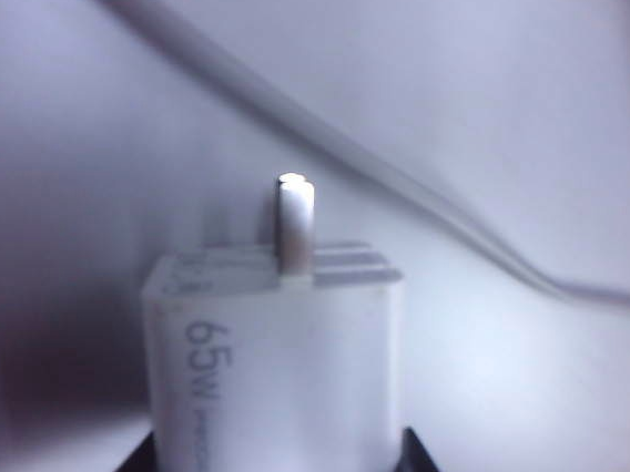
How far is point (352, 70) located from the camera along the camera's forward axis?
0.115 meters

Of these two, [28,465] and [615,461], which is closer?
[28,465]

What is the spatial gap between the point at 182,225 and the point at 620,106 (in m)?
0.131

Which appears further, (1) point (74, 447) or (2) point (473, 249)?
(2) point (473, 249)

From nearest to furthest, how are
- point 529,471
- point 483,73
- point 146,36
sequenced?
point 146,36
point 483,73
point 529,471

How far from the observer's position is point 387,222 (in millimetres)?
128

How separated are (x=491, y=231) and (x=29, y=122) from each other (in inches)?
4.50

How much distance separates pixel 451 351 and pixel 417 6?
0.094 m

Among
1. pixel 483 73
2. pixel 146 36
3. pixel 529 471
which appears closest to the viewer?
pixel 146 36

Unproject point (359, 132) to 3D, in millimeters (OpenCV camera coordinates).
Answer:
(11, -25, 120)

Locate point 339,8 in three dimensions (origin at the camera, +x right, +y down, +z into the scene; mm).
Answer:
(6, -50, 111)

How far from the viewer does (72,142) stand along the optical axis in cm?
9.9

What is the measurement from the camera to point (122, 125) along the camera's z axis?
0.101 m

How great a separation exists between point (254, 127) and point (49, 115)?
3.9 cm

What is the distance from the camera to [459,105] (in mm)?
128

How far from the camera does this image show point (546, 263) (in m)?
0.152

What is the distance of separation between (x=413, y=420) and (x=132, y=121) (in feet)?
0.359

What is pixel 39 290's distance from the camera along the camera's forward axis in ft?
0.333

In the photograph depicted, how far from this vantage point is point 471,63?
0.126 m

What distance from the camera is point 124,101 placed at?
0.329 feet

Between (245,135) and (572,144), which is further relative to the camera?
(572,144)

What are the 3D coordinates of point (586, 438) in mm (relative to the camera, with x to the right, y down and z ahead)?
(98, 73, 180)

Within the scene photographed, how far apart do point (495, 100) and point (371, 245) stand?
51 millimetres
